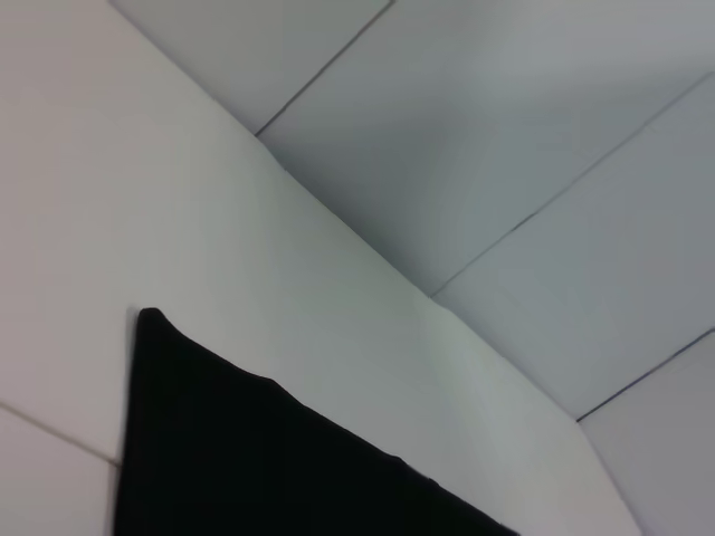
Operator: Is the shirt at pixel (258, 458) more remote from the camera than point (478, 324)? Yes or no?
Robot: no
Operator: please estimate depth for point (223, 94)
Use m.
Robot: approximately 0.818m
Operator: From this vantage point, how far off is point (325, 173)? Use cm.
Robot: approximately 87.8cm
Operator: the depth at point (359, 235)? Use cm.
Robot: approximately 92.4cm
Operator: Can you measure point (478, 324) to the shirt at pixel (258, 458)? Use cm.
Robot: approximately 66.5cm
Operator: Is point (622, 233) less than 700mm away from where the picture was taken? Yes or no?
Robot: no
